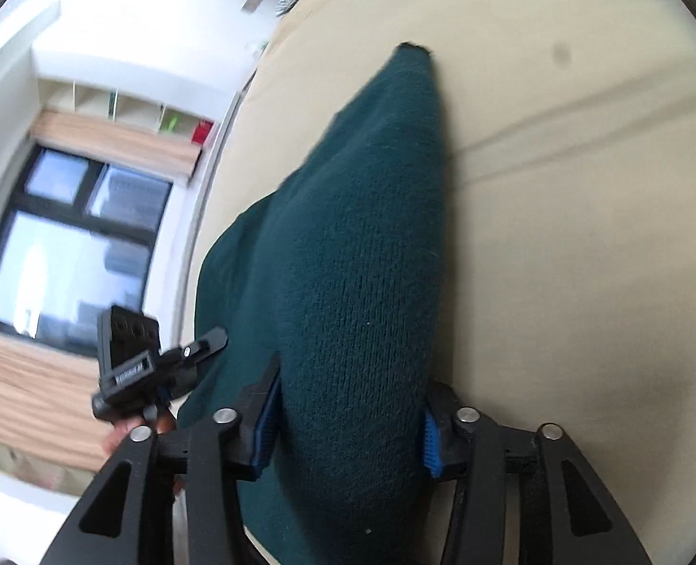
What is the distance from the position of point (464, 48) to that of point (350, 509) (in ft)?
0.644

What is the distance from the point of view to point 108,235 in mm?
1760

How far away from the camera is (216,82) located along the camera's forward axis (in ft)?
4.752

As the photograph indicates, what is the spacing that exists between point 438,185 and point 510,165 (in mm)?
26

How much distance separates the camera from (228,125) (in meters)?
1.480

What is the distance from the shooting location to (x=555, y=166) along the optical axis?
6.6 cm

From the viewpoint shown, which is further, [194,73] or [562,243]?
[194,73]

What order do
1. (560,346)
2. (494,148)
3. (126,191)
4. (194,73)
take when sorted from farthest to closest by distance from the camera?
(126,191) → (194,73) → (494,148) → (560,346)

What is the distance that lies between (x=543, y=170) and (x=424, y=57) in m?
0.096

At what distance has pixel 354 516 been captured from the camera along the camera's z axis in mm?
74

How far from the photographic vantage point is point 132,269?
1909 millimetres

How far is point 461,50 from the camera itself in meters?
0.102

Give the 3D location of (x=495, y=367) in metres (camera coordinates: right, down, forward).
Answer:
(0.043, 0.024, 0.075)

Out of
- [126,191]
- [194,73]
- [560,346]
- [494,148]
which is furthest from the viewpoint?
[126,191]

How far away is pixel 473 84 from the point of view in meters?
0.095

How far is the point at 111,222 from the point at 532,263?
263.4 cm

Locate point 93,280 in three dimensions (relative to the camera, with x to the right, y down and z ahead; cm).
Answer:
(-202.9, -2.0, 169.5)

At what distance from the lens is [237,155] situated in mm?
408

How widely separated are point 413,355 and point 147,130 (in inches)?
103.79

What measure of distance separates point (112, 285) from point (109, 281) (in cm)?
4.1

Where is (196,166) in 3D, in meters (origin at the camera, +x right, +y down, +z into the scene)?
(-1.247, -0.967, 2.065)

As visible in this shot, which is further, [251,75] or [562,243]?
[251,75]
